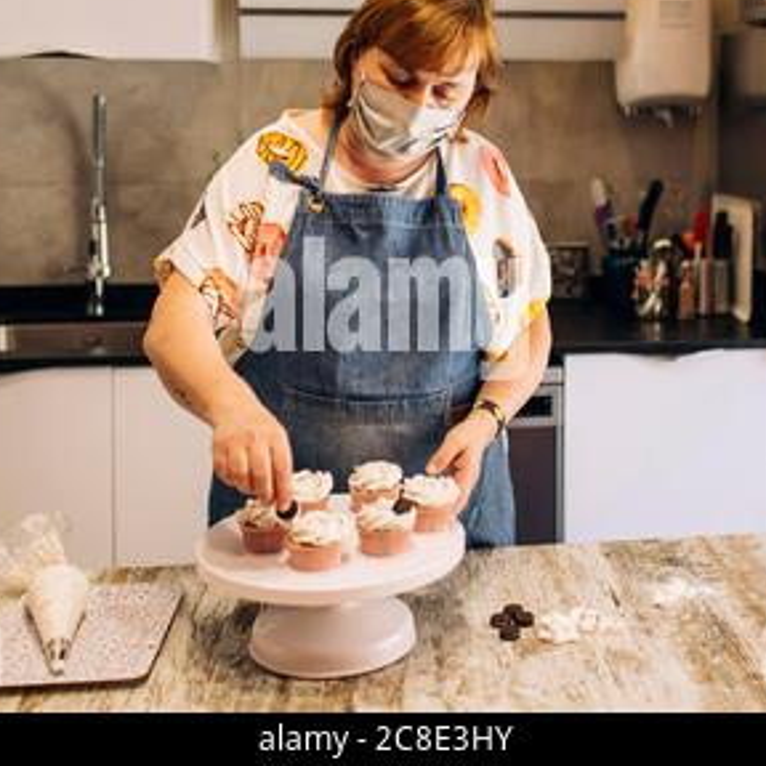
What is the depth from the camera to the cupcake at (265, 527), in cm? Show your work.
Edges: (261, 500), (261, 554)
Physical span parallel to the image plane ≈ 5.2 cm
Span in the image = 554 − 500 = 54 px
Focal length ≈ 1360 px
Depth = focal length × physical span / span in the image = 1360 × 5.2 / 54 = 131.0 cm
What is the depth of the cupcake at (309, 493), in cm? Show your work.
Edges: (309, 469), (309, 510)
Physical span parallel to the image plane ≈ 4.1 cm
Span in the image = 510 − 469 = 41 px
Depth = focal length × physical span / span in the image = 1360 × 4.1 / 41 = 136.0 cm
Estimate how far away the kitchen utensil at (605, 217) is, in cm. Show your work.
Edges: (597, 177), (609, 248)
Physical span parallel to the image plane ≈ 16.9 cm
Span in the image = √((609 − 597)² + (248 − 177)²) = 72 px
Depth = focal length × physical span / span in the image = 1360 × 16.9 / 72 = 319.2 cm
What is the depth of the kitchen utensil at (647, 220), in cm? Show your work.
Edges: (657, 178), (636, 252)
Physical span parallel to the image plane ≈ 17.7 cm
Span in the image = √((657 − 636)² + (252 − 178)²) = 77 px
Depth = focal length × physical span / span in the image = 1360 × 17.7 / 77 = 312.6 cm
